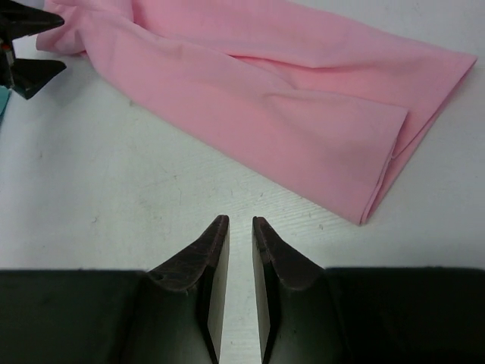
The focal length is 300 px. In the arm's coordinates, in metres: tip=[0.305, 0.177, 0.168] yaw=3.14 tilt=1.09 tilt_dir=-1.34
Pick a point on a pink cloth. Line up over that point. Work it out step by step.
Pink cloth: at (320, 100)
Where the gripper would land: (305, 225)
Gap right in the image ≈ 0.022 m
Gap up in the image ≈ 0.130 m
Image right, in the arm's axes = (cos(yaw), sin(yaw)) = (cos(3.14), sin(3.14)) = (-1.000, 0.002)
Image up, in the arm's axes = (-sin(yaw), cos(yaw)) = (-0.002, -1.000)
Move = gap right * image right + gap up * image up = 0.022 * (-1.000, 0.002) + 0.130 * (-0.002, -1.000) = (-0.022, -0.130) m
Target = tip + move = (0.305, 0.177) + (-0.022, -0.130) = (0.283, 0.047) m
Length of the move = sqrt((-0.022)^2 + (-0.130)^2) = 0.132 m
Lined up to begin with (within 0.02 m)? 0.132 >= 0.02, so no
